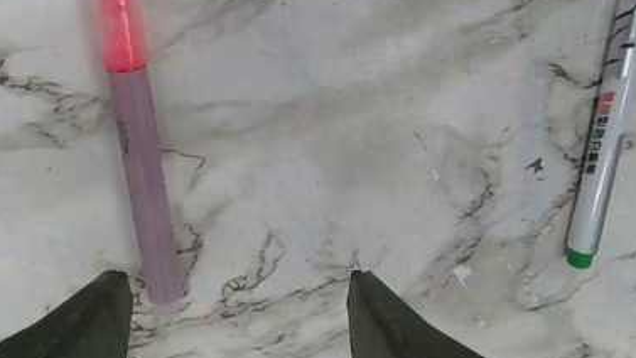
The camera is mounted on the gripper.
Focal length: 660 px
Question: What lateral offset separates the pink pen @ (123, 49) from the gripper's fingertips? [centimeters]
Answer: left: 3.2 cm

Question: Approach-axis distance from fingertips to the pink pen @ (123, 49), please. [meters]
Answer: 0.063 m

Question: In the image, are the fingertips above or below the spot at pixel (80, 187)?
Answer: below

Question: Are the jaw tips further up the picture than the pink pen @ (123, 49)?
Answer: no

